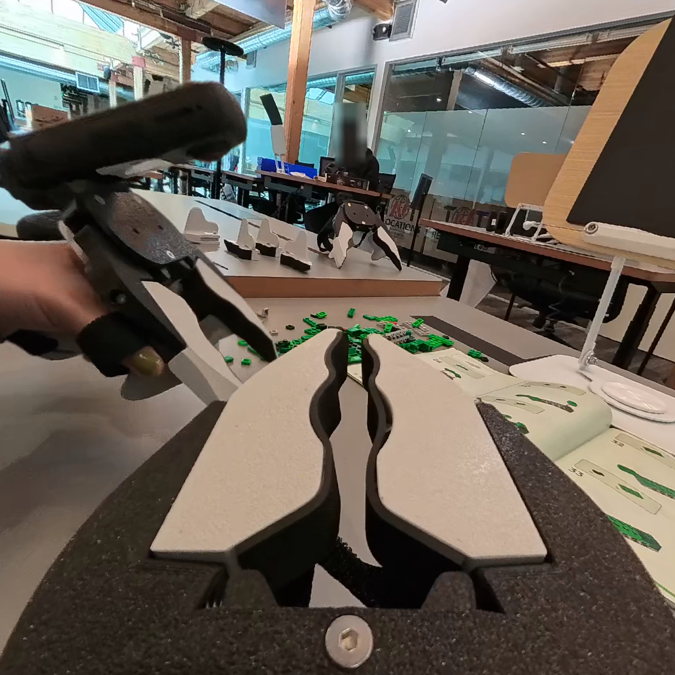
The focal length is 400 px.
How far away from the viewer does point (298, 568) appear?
71mm

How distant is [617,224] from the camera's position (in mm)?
404

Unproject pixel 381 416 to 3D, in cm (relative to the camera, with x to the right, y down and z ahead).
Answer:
(1.0, 1.9, 9.1)

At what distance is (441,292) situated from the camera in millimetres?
4441

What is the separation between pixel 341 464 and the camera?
0.827 ft

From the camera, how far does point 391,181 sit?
3.83m

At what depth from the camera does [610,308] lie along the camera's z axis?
224.8 centimetres

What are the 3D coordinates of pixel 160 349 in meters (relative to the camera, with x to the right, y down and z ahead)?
(-0.089, 0.007, 0.207)

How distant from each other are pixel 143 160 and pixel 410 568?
220 millimetres

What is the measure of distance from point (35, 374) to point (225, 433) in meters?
0.29

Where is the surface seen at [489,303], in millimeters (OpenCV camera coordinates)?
(1592, -338, 4124)

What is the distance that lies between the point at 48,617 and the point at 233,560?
2.5 centimetres

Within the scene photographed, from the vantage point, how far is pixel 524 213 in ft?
6.36

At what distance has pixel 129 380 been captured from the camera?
22.2cm

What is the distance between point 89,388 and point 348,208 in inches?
22.72

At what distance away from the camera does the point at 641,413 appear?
0.38 meters
